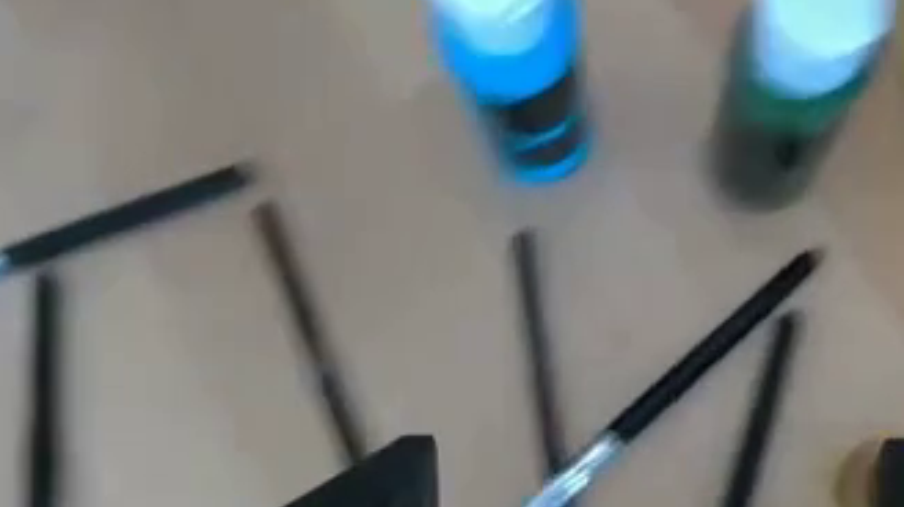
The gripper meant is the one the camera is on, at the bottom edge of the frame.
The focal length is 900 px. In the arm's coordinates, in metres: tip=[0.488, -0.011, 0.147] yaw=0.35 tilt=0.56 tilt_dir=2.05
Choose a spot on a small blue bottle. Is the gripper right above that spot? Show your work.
Small blue bottle: at (505, 26)
Spot straight below the gripper: (662, 494)
Gap right in the picture ~ -0.033 m
Gap up in the picture ~ 0.098 m
Picture right, in the arm's axes = (cos(yaw), sin(yaw)) = (cos(0.35), sin(0.35)) = (0.939, 0.343)
Picture up, in the arm's axes = (-sin(yaw), cos(yaw)) = (-0.343, 0.939)
Move = gap right * picture right + gap up * picture up = -0.033 * (0.939, 0.343) + 0.098 * (-0.343, 0.939) = (-0.065, 0.081) m
New position = tip + move = (0.488, -0.011) + (-0.065, 0.081) = (0.423, 0.070) m
Length of the move = sqrt((-0.065)**2 + 0.081**2) = 0.104 m
Lined up (within 0.02 m)? 0.104 >= 0.02, so no
